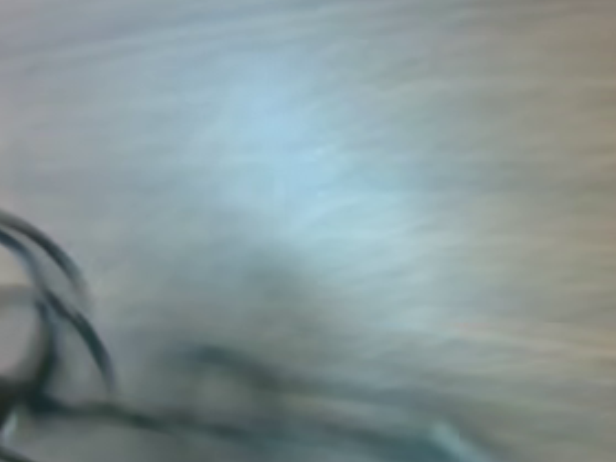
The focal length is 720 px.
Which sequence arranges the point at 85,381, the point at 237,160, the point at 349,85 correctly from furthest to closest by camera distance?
the point at 85,381, the point at 237,160, the point at 349,85

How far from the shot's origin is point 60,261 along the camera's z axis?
31.7cm

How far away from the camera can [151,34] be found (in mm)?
296

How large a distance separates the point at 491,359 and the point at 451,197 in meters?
0.050

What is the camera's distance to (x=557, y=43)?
0.658 ft

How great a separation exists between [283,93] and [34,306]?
5.85 inches

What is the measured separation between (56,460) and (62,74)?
15.9 cm

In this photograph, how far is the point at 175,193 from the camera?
0.283 meters

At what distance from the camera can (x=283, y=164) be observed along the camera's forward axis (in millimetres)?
255

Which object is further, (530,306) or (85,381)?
(85,381)

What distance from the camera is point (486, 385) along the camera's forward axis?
0.205 meters

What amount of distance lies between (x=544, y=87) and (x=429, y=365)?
0.090 m

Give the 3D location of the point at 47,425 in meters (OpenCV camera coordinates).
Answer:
(-0.106, 0.081, 0.316)

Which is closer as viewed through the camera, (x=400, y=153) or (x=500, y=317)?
(x=500, y=317)

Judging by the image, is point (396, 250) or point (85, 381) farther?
point (85, 381)

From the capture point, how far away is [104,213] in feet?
0.999

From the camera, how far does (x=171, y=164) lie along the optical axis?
0.285 meters

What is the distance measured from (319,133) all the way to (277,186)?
0.079 feet

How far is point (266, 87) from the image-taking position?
10.29 inches

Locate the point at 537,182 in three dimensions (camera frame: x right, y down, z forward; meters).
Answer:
(0.066, -0.014, 0.201)

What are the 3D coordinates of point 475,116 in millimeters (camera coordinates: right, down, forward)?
(51, -35, 214)

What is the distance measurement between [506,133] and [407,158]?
3.4 cm

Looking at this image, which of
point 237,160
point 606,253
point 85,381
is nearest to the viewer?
point 606,253
